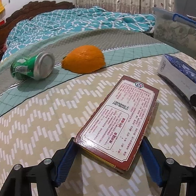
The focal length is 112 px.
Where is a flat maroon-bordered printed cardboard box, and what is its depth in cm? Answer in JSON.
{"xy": [118, 121], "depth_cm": 11.5}
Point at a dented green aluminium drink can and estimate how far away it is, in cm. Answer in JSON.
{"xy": [33, 68], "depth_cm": 15.3}
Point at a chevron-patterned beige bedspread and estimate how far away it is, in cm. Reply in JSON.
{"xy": [20, 135], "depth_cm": 12.2}
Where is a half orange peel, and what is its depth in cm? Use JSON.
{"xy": [84, 59], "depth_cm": 19.2}
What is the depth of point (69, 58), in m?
0.201
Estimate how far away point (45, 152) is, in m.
0.113
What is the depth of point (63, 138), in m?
0.126
